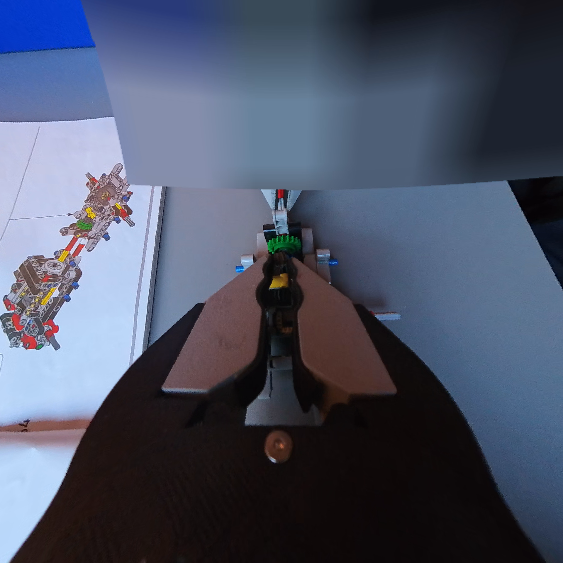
[request] how far apart the point at 31,46 and the point at 299,385
[A] 210.9cm
[B] 44.0cm
[C] 96.3cm
[reply] [B]
[request] From the camera, how far is the point at 101,320?
[A] 16.4cm
[B] 10.9cm
[reply] [A]
[request] I'm trying to tell which is farther from the camera, the point at 192,530 or the point at 31,46.
[A] the point at 31,46
[B] the point at 192,530
[reply] [A]
[request] Depth reading at the point at 299,385?
[A] 7.5cm
[B] 3.6cm
[C] 15.6cm
[reply] [A]
[request] Give the range difference of the point at 48,142 relative to the point at 40,302.
[A] 1.1cm
[B] 2.3cm
[C] 4.7cm
[reply] [C]
